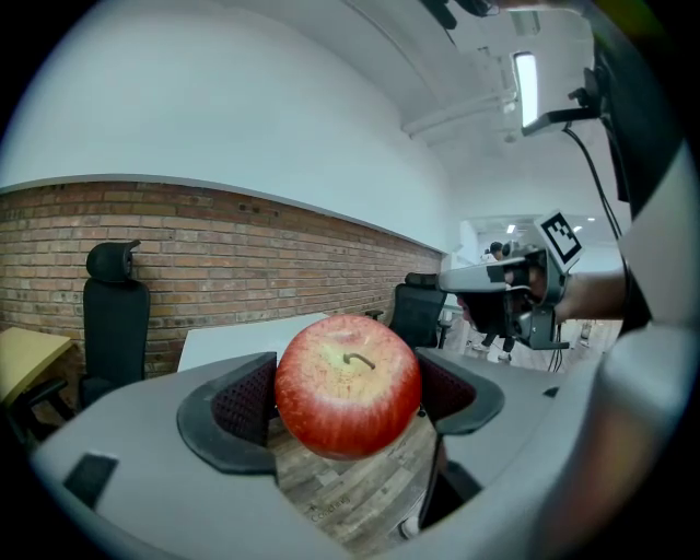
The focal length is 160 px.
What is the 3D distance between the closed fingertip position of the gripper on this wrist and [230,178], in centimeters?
84.2

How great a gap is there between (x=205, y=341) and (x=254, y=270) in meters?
0.42

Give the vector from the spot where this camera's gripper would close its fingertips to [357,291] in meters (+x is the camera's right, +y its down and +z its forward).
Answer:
(0.051, 0.066, 1.240)

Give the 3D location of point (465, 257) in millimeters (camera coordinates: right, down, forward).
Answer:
(2807, -475, 3524)

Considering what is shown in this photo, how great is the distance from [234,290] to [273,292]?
0.21 m

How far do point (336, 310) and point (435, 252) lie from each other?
225.4 centimetres

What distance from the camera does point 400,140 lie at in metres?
1.48

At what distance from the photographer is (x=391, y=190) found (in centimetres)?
137.6

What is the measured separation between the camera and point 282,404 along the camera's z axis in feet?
0.23

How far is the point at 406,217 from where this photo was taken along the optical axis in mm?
1587

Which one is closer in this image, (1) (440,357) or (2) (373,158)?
(1) (440,357)

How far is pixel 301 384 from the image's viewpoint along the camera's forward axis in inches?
2.88

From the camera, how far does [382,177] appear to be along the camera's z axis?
50.23 inches

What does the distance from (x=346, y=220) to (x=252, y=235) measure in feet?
2.09

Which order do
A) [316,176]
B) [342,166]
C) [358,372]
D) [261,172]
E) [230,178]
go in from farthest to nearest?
[342,166] > [316,176] > [261,172] > [230,178] > [358,372]

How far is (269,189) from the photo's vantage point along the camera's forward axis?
0.69 meters

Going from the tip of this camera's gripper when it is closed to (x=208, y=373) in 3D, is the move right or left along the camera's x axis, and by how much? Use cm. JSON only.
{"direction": "left", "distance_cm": 7.4}

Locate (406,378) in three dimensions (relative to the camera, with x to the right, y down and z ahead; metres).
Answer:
(0.031, 0.057, 0.081)

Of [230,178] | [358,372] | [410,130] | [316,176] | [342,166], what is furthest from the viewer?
[410,130]

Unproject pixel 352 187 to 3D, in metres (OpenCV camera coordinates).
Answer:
(0.019, -0.620, 1.058)

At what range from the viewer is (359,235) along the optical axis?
132.2 centimetres

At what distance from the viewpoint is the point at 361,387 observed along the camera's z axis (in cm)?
7.4

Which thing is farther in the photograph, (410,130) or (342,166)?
(410,130)

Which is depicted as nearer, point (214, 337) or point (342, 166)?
point (214, 337)

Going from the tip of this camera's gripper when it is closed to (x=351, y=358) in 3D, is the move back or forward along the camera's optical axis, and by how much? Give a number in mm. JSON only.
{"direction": "back", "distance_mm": 24}

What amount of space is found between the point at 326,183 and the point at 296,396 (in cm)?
105.2

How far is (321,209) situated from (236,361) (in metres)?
0.98
